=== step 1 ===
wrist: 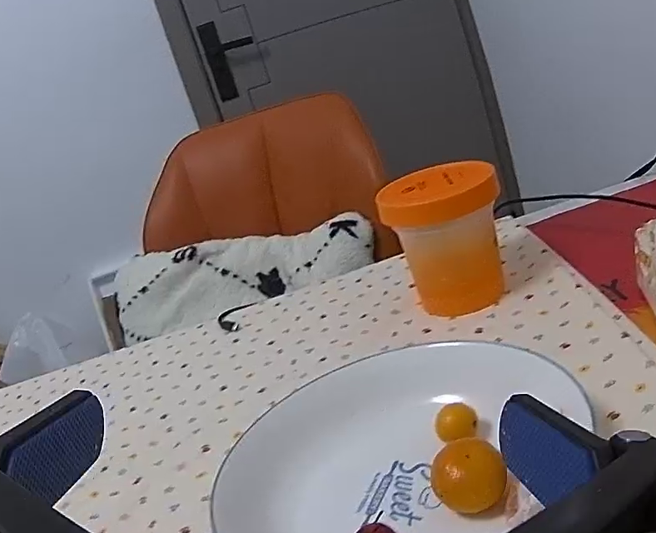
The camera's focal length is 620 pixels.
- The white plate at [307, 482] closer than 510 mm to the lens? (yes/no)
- Yes
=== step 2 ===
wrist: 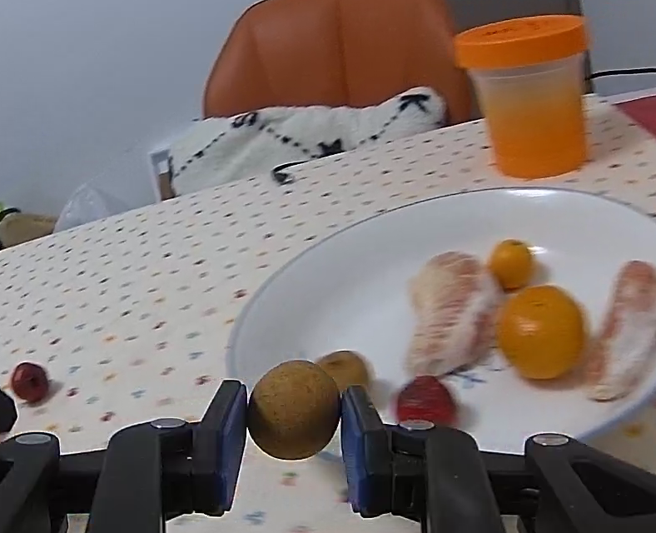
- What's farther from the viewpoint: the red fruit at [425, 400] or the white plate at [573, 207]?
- The white plate
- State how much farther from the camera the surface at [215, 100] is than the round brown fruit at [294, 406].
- ~903 mm
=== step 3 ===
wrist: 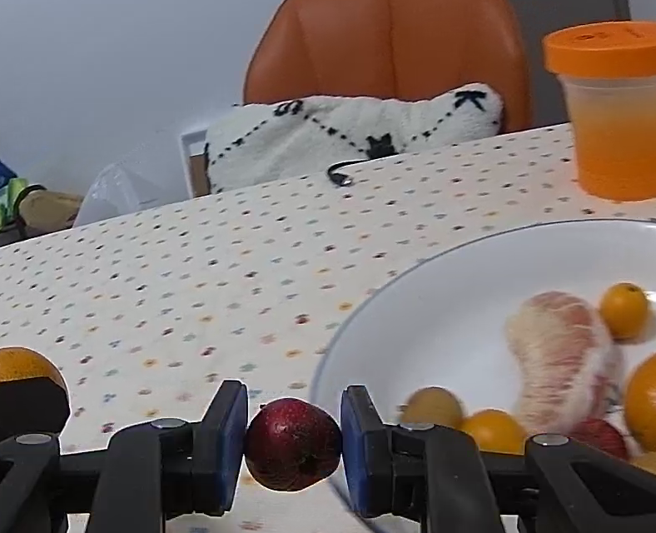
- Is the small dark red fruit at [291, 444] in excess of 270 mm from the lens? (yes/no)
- No
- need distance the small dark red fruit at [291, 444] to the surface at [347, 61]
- ~922 mm
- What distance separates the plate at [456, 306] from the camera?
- ~288 mm
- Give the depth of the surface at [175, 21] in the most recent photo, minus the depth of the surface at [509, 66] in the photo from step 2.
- 1234 mm
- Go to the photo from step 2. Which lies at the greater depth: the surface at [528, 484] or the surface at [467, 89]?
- The surface at [467, 89]
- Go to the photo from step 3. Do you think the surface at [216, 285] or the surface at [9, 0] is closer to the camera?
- The surface at [216, 285]
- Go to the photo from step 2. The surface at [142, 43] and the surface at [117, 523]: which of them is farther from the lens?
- The surface at [142, 43]
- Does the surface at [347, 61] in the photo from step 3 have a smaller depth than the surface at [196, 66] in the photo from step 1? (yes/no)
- Yes
